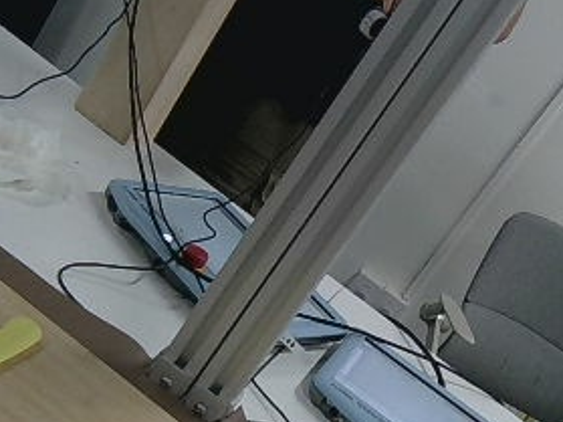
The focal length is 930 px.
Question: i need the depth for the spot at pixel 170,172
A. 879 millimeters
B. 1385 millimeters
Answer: B

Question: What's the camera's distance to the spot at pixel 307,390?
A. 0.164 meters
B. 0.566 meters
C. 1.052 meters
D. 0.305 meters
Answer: C

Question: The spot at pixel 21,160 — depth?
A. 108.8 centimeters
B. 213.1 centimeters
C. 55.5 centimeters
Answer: A

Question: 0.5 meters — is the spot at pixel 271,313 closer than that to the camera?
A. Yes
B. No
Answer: B

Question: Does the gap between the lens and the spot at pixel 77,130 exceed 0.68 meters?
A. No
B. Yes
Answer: B

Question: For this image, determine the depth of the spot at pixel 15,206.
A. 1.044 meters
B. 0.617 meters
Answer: A

